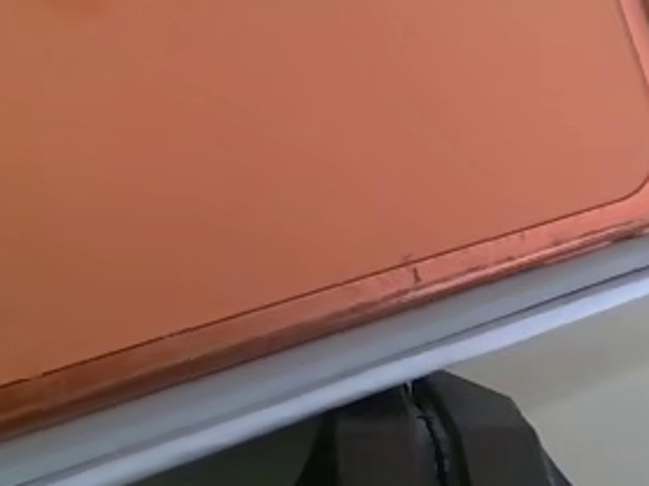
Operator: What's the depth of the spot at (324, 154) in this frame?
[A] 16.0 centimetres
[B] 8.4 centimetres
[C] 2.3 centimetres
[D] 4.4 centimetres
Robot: [B]
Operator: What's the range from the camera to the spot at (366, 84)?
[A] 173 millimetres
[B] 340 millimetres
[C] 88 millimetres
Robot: [C]
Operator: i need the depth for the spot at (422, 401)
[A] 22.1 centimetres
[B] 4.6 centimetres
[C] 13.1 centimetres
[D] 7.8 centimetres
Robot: [D]
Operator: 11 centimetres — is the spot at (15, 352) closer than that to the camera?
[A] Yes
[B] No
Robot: [A]
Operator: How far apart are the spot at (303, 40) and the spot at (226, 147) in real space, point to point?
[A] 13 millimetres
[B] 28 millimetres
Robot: [A]
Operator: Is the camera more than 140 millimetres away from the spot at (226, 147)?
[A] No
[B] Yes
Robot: [A]
